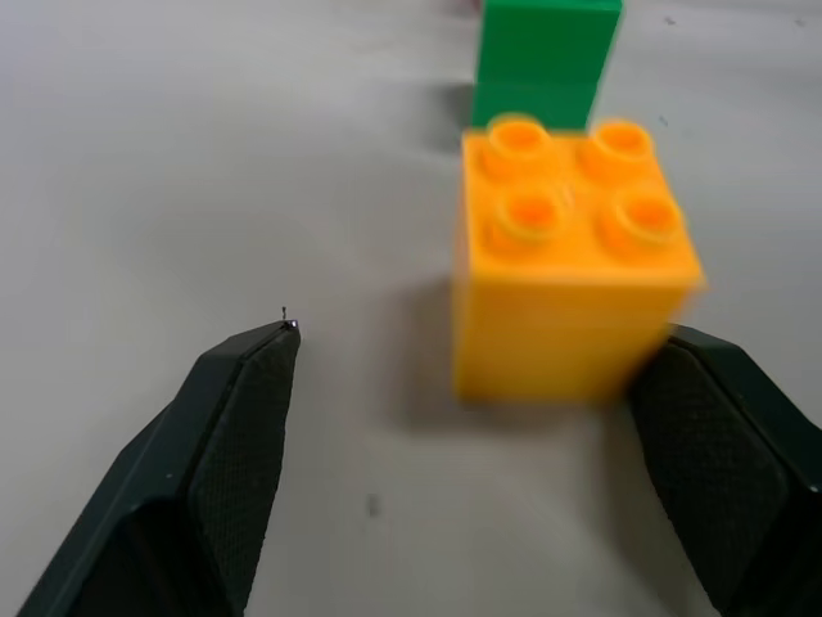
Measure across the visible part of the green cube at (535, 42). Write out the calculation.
Real span ≈ 3.0 cm
Opposite edges: (480, 42), (610, 42)
Span in pixels = 610 - 480 = 130 px
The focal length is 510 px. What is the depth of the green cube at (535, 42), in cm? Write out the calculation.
Distance from the camera = focal length × real span / span in pixels = 510 × 3.0 / 130 = 11.8 cm
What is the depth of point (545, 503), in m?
0.085
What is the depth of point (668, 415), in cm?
7.9
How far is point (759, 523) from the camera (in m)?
0.060
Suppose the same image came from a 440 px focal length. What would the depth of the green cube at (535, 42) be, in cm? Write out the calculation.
Distance from the camera = focal length × real span / span in pixels = 440 × 3.0 / 130 = 10.2 cm
